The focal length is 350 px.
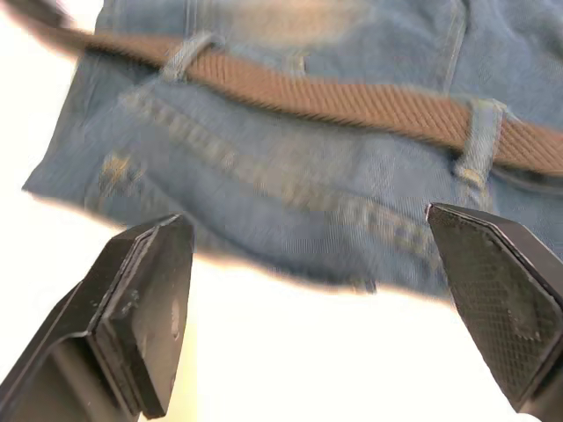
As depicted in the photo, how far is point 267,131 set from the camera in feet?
0.608

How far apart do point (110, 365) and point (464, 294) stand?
79 millimetres

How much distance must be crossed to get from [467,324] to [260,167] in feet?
0.385

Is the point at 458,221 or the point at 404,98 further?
the point at 404,98

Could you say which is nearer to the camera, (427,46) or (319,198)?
(319,198)

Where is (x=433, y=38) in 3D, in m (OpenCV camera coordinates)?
(0.096, -0.105, 0.211)

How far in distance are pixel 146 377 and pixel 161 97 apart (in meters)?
0.159

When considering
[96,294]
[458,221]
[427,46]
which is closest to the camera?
[96,294]

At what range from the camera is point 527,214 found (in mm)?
168

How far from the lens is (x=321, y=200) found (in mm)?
164

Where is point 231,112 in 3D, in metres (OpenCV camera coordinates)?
(-0.026, -0.052, 0.190)

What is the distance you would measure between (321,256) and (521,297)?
0.332 ft

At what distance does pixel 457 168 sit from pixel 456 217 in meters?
0.097

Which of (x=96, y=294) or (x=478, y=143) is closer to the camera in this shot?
(x=96, y=294)

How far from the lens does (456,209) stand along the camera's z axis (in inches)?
3.56

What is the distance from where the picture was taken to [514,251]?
6.6 cm

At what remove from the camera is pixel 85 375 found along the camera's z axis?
5.7cm

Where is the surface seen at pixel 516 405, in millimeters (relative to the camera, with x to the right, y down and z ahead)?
(46, 39, 65)

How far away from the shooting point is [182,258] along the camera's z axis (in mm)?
89

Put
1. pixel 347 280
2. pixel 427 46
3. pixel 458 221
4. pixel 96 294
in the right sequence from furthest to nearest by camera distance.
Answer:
1. pixel 427 46
2. pixel 347 280
3. pixel 458 221
4. pixel 96 294

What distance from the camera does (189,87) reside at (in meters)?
0.194

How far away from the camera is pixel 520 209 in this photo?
0.554ft

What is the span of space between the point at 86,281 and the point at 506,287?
3.18 inches
